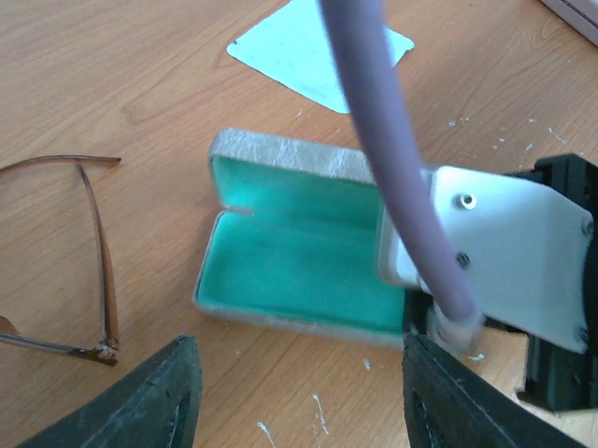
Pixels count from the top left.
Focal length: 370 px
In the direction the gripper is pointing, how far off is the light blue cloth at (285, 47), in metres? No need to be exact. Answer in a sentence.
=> The forward distance from the fingertips along the gripper's axis to the light blue cloth at (285, 47) is 0.31 metres.
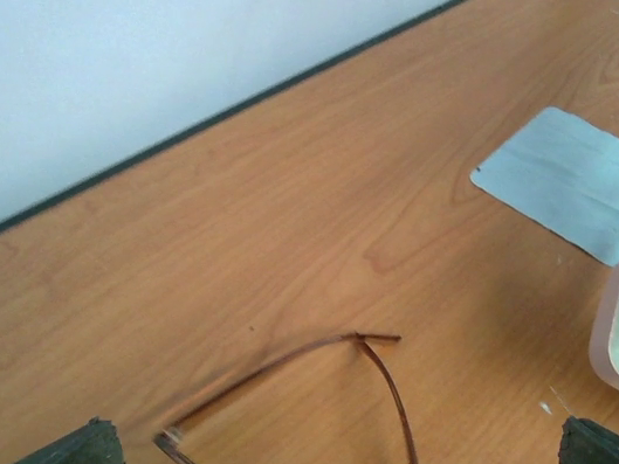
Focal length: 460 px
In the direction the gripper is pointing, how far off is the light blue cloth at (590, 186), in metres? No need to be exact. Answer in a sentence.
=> The forward distance from the fingertips along the gripper's axis to the light blue cloth at (590, 186) is 0.30 metres.
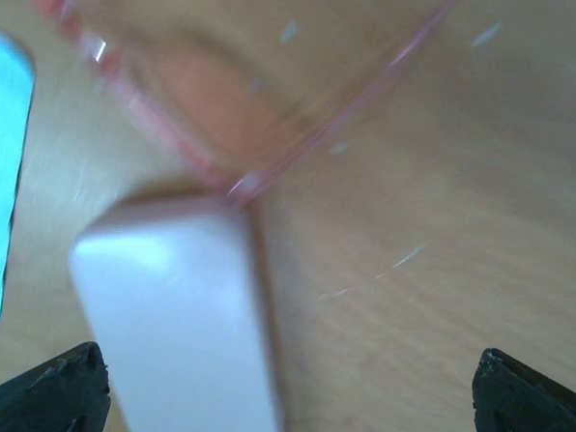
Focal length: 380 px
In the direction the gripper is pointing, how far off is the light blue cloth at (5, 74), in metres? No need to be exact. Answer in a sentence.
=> The forward distance from the fingertips along the gripper's axis to the light blue cloth at (5, 74) is 0.08 metres.
